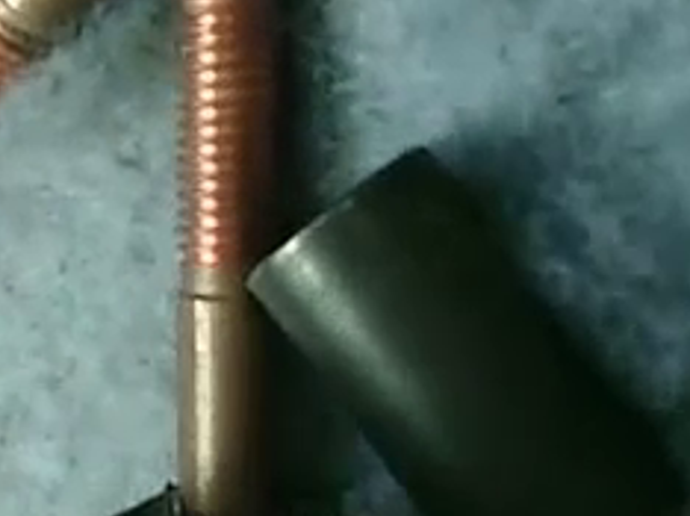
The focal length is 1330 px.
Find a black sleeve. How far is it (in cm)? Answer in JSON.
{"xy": [470, 381], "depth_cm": 10.1}
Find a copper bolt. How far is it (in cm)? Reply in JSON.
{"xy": [231, 234], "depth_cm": 11.4}
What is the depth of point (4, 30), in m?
0.117
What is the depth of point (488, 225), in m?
0.108
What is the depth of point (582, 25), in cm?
10.4
